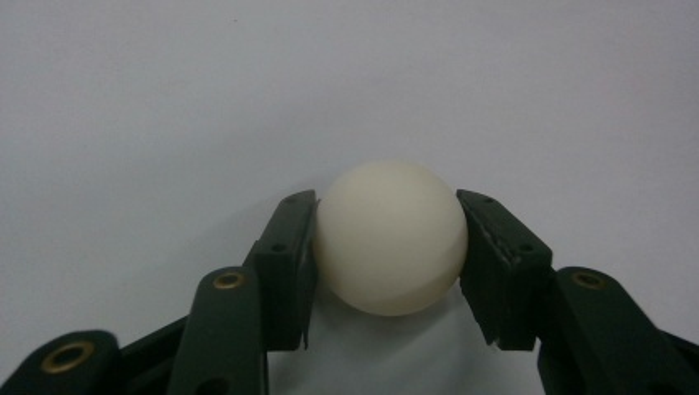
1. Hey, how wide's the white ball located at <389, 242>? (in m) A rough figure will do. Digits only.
0.03
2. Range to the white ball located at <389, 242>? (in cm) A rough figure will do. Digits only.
7
